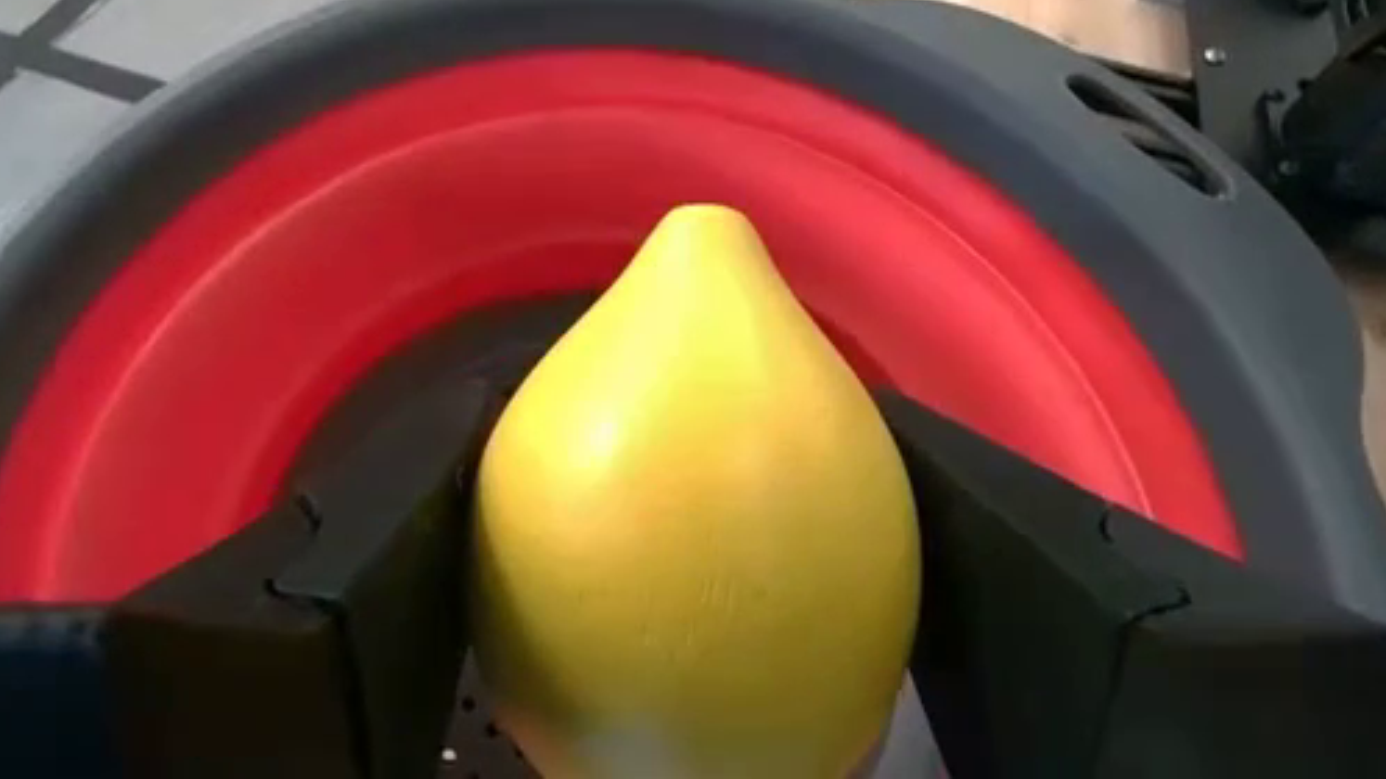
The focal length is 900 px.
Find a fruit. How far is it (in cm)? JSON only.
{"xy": [697, 524], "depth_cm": 7.1}
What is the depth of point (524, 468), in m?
0.077
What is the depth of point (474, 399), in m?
0.101
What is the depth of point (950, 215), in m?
0.165
